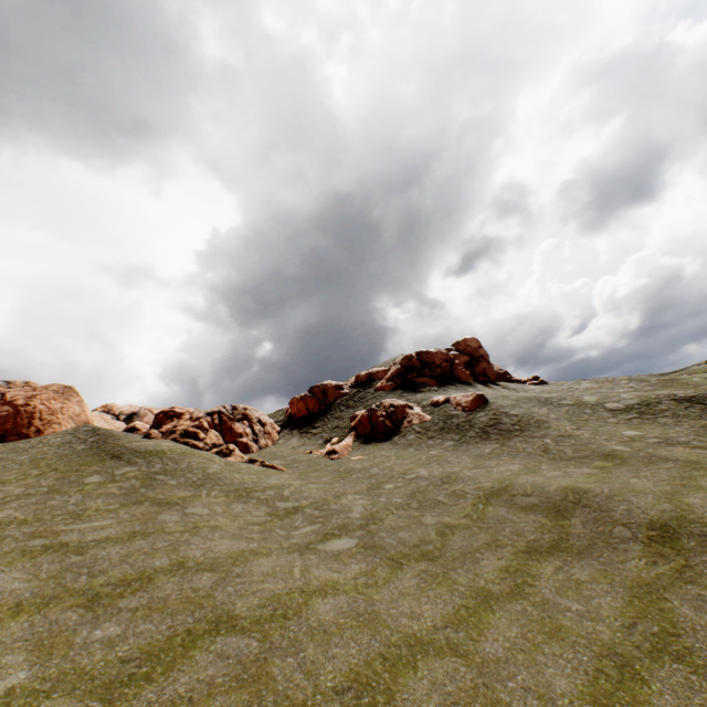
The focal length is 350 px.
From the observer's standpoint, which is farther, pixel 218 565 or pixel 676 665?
pixel 218 565

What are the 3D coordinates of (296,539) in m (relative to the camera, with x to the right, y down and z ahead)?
(-2.22, 7.27, 13.81)

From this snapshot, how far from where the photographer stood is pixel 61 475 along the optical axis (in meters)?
18.6

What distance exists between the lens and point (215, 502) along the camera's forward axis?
16953 millimetres

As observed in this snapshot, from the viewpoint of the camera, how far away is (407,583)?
10.9 meters

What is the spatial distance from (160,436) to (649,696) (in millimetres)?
29500

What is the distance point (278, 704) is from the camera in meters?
6.57

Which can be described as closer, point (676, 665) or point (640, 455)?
point (676, 665)

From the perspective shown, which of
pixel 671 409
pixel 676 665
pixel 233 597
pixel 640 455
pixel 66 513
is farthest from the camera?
pixel 671 409

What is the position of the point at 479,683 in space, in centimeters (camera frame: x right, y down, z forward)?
(253, 660, 708)

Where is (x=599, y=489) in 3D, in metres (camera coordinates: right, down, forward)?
(10.32, 5.73, 14.84)

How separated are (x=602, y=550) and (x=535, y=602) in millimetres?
3611

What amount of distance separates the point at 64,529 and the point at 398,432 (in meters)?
22.7

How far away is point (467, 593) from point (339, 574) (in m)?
3.88

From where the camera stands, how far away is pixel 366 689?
22.7 feet

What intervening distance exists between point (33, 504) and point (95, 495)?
2148 millimetres

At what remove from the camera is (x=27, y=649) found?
7.54 meters

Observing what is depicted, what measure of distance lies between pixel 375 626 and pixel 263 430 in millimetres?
30780

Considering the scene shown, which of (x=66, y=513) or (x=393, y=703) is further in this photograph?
(x=66, y=513)

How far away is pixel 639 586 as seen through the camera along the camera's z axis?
961cm

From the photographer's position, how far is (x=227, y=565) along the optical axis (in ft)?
37.1

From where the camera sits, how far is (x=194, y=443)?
26594mm

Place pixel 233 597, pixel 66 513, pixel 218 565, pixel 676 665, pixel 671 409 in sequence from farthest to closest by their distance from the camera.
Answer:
pixel 671 409 → pixel 66 513 → pixel 218 565 → pixel 233 597 → pixel 676 665
